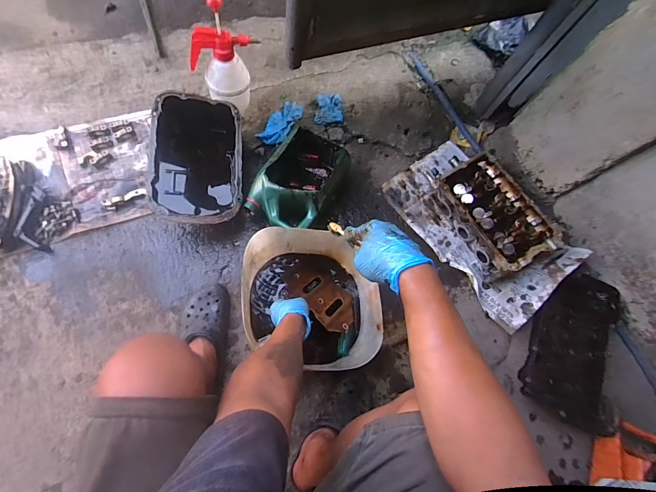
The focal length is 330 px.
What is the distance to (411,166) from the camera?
101.3cm

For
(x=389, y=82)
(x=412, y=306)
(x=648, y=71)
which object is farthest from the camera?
(x=389, y=82)

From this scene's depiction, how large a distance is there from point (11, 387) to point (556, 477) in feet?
3.997

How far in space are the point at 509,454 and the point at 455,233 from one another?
2.347ft

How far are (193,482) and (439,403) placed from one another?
22.3 cm

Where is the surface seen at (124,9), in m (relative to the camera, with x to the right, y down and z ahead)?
(-0.646, -0.753, 1.039)

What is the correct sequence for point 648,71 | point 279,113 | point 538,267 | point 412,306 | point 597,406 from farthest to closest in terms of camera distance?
point 279,113, point 538,267, point 597,406, point 648,71, point 412,306

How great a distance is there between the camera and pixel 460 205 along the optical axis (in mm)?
857

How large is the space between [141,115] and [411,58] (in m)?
0.909

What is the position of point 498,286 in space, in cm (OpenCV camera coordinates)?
(46.2, 11.0, 88.4)

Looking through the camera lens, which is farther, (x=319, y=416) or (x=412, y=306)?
(x=319, y=416)

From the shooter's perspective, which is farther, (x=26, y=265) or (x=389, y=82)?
(x=389, y=82)

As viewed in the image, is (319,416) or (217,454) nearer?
(217,454)

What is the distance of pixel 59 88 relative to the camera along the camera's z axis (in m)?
0.905

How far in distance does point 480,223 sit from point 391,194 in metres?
0.260

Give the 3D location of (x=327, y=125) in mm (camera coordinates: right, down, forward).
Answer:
(-2, -379, 1027)

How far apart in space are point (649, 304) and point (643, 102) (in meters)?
0.472

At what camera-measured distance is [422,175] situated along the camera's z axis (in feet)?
3.253

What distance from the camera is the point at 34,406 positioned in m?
0.681

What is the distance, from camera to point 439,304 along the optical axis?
350mm

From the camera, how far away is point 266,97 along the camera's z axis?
1014 mm

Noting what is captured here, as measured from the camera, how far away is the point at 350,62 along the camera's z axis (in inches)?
44.38

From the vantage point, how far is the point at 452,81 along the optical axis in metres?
1.145
